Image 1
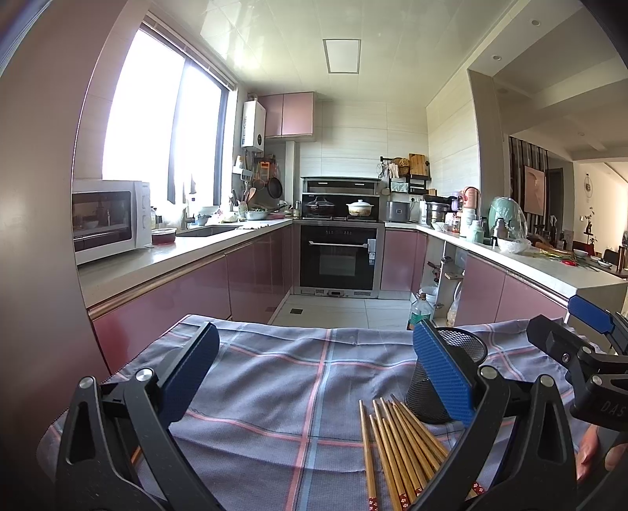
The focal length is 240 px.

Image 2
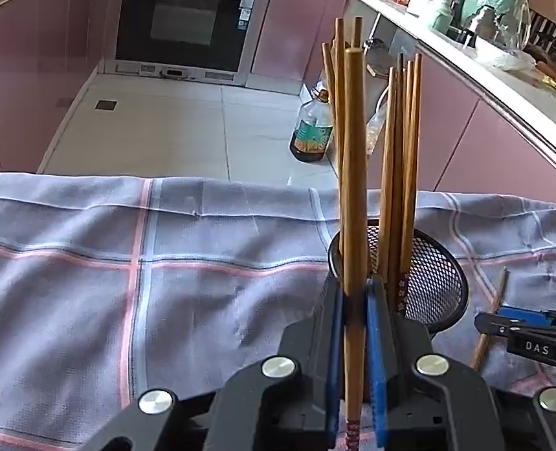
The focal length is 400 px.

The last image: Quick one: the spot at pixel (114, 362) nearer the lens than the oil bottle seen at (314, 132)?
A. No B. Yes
B

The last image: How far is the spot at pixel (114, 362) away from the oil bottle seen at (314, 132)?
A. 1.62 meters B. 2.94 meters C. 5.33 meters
A

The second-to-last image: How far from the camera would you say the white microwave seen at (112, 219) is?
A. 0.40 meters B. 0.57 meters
B

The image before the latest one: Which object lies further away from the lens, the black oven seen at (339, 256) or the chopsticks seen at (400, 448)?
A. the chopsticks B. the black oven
B

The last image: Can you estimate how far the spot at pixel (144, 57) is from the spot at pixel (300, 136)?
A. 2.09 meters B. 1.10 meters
B

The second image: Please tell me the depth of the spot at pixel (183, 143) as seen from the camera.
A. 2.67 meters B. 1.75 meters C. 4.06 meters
B

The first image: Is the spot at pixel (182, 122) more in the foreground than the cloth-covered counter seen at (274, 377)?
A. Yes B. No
B

